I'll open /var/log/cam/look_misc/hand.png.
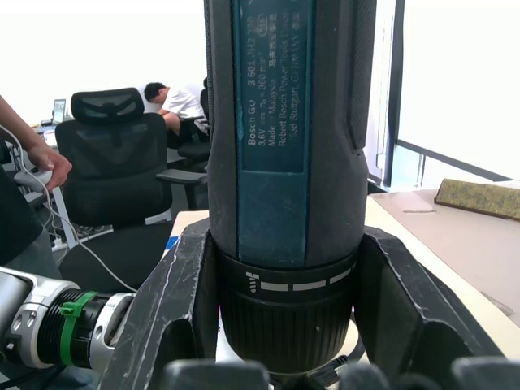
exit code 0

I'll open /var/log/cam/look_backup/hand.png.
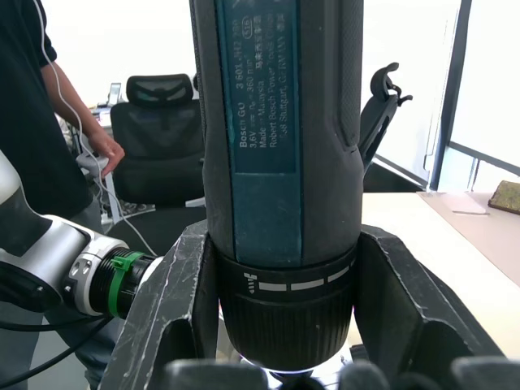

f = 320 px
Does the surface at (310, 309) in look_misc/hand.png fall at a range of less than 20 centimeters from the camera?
yes
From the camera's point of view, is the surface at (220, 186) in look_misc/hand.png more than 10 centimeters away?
no
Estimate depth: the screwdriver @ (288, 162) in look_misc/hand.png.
6.3 centimeters
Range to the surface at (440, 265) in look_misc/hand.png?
42.1 centimeters
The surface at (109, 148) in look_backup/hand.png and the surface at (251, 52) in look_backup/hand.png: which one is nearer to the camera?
the surface at (251, 52) in look_backup/hand.png
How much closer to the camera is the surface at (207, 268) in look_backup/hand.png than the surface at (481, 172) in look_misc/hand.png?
88.8 centimeters
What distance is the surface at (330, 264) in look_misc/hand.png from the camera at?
7.0 centimeters
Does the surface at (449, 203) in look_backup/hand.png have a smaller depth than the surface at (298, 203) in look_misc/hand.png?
no
